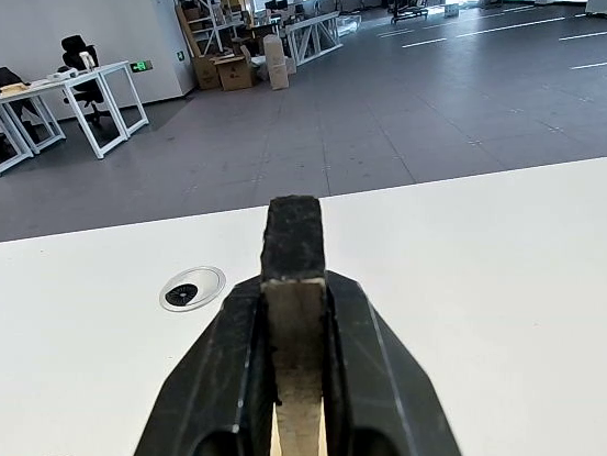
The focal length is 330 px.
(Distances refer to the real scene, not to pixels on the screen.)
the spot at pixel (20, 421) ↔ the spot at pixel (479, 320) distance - 12.2 inches
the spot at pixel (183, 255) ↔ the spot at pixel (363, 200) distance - 7.9 inches
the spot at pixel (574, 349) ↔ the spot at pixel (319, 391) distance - 7.6 inches
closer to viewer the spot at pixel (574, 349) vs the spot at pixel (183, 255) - the spot at pixel (574, 349)
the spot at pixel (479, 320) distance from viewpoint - 8.5 inches
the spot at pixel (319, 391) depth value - 3.1 inches
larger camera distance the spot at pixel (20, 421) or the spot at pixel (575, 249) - the spot at pixel (575, 249)
